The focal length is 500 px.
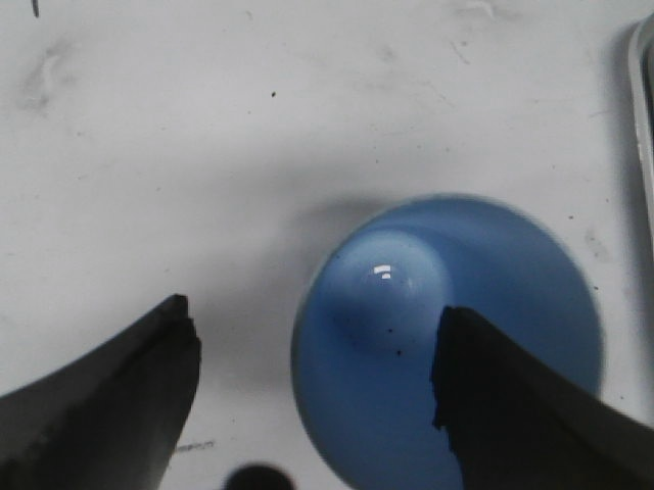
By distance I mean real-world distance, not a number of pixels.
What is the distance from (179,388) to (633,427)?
7.9cm

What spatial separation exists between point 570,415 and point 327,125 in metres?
0.149

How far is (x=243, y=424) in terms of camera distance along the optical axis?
19.7 centimetres

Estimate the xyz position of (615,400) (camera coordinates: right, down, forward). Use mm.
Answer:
(119, 74, 208)

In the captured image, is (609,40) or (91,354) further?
(609,40)

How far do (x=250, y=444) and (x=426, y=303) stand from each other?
0.088 metres

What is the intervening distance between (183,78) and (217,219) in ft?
0.187

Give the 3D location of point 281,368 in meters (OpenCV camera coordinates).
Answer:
(-0.018, 0.058, 0.198)

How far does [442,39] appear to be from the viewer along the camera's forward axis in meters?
0.205

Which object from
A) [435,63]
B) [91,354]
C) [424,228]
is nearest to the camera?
[91,354]

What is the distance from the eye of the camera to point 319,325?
0.194 metres

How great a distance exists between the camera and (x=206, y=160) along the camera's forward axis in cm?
19.7

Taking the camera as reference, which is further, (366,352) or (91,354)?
(366,352)

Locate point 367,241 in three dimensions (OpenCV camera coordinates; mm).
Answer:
(16, 8, 200)

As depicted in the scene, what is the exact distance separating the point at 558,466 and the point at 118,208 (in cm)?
17.2

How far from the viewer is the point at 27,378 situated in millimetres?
190

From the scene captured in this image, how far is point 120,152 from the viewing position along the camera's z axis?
19.5 cm

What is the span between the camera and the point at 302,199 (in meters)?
0.200

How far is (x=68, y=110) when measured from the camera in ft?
0.634

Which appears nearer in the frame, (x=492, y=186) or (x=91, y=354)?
(x=91, y=354)

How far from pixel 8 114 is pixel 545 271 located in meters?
0.196

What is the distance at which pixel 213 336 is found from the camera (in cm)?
19.6

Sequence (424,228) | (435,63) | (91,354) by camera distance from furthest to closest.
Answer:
1. (435,63)
2. (424,228)
3. (91,354)
